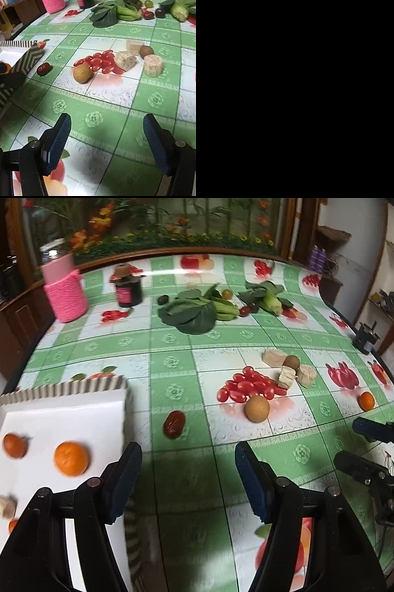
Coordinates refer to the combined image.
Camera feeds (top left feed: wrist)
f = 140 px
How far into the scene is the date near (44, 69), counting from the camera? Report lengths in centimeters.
24cm
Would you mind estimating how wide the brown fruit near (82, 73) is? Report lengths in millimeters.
28mm
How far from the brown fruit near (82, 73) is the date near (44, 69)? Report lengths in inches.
3in
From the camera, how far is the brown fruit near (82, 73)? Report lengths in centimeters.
20cm
